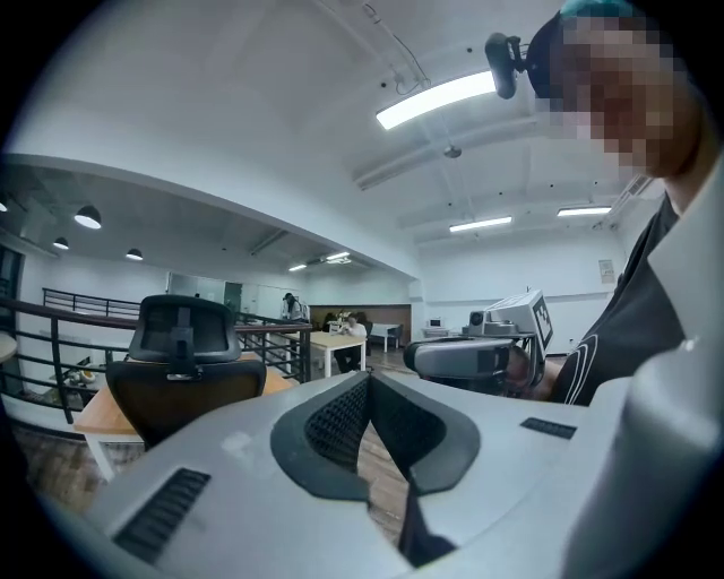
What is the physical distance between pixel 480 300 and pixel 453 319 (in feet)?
2.71

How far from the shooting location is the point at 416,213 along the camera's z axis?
139.75 inches

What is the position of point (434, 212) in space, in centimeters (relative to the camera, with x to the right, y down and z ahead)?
(156.1, -171.1, 344.2)

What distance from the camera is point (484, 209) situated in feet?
10.09

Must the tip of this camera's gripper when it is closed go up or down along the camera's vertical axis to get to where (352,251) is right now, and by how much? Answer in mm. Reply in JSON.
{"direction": "up", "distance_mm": 657}

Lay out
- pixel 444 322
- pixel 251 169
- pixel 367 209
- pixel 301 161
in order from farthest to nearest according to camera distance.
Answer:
pixel 444 322 > pixel 367 209 > pixel 301 161 > pixel 251 169

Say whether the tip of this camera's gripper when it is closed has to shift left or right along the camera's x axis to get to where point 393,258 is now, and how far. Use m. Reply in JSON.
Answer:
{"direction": "right", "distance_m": 0.604}

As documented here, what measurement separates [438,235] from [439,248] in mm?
347

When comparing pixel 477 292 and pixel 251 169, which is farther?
pixel 477 292

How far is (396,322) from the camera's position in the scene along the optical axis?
5.02m

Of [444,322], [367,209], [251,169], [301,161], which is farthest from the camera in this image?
[444,322]

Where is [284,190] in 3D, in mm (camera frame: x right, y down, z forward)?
(-966, -1193, 1787)

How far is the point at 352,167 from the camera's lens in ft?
8.22

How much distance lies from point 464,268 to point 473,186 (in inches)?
80.64

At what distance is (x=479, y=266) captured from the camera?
374.3 cm

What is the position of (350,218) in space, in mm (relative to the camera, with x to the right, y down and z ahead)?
(-235, -1153, 2671)

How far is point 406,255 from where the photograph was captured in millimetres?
4124

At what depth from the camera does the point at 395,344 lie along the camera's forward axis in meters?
4.96

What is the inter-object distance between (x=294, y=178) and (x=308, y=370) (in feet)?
8.03

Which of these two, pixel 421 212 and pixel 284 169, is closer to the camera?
pixel 284 169

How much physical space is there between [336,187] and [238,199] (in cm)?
158.7

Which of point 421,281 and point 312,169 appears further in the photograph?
point 421,281

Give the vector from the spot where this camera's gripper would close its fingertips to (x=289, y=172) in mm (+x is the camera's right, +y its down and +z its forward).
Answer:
(-978, -1558, 1734)

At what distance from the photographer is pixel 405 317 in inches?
193.13

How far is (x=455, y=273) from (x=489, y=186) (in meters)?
2.22

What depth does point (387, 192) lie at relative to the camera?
9.848 feet

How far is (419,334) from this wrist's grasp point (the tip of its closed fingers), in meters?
4.78
